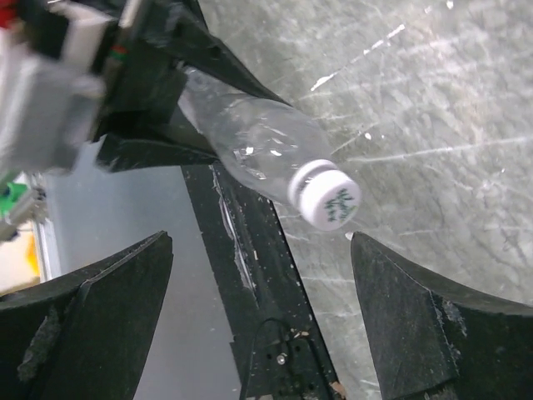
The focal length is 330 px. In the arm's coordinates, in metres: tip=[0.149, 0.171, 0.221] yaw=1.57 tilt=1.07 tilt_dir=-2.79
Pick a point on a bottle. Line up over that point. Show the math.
Bottle: pixel (269, 145)
Going straight down, the gripper lands at: (381, 232)
Offset right in the image ≈ -0.011 m
Offset up in the image ≈ 0.049 m
Image right, in the arm's axes = (cos(yaw), sin(yaw)) = (cos(1.57), sin(1.57)) = (0.001, 1.000)
Image up, in the arm's axes = (-sin(yaw), cos(yaw)) = (-1.000, 0.001)
Move = offset right × image right + offset up × image up = -0.011 × (0.001, 1.000) + 0.049 × (-1.000, 0.001) = (-0.049, -0.011) m
Goal = tip + move = (0.149, 0.171) + (-0.049, -0.011) = (0.100, 0.160) m
Length of the move = √((-0.049)² + (-0.011)²) = 0.050 m
Lined up already (within 0.02 m)? 0.050 ≥ 0.02, so no
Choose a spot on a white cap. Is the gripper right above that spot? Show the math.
White cap: pixel (330, 199)
Going straight down, the gripper lands at: (381, 232)
Offset right in the image ≈ 0.026 m, ignoring height (the point only appears left of the landing spot because of the viewpoint)
Offset up in the image ≈ 0.018 m
Image right, in the arm's axes = (cos(yaw), sin(yaw)) = (cos(1.57), sin(1.57)) = (0.001, 1.000)
Image up, in the arm's axes = (-sin(yaw), cos(yaw)) = (-1.000, 0.001)
Move = offset right × image right + offset up × image up = 0.026 × (0.001, 1.000) + 0.018 × (-1.000, 0.001) = (-0.018, 0.026) m
Goal = tip + move = (0.149, 0.171) + (-0.018, 0.026) = (0.131, 0.197) m
Length of the move = √((-0.018)² + 0.026²) = 0.032 m
Lined up (within 0.02 m)? 0.032 ≥ 0.02, so no
